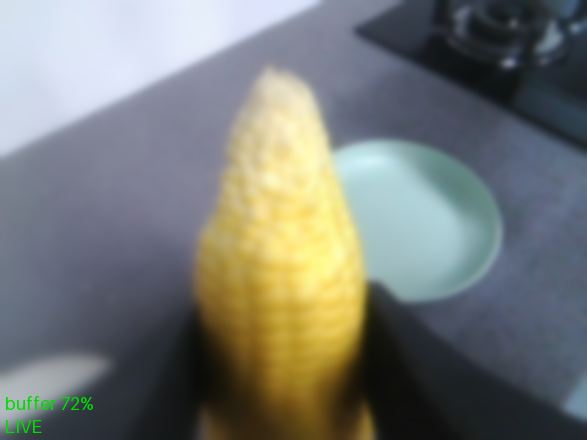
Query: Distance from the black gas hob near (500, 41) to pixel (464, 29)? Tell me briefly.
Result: Roughly 2.1 in in a straight line.
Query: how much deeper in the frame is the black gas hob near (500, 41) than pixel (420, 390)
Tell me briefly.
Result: 21.7 in farther.
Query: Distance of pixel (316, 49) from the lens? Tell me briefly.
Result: It's roughly 26.2 in from the lens.
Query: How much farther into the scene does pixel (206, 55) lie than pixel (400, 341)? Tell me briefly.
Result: 22.9 in more distance.
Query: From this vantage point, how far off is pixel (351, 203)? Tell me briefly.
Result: 18.6 in or so.
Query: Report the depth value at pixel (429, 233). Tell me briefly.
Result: Pixel (429, 233) sits about 17.5 in away.
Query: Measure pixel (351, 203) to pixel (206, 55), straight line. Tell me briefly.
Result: 13.6 in or so.
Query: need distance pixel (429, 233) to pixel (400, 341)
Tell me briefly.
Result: roughly 15.0 in
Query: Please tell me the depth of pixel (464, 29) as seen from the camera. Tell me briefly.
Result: 25.6 in from the camera.
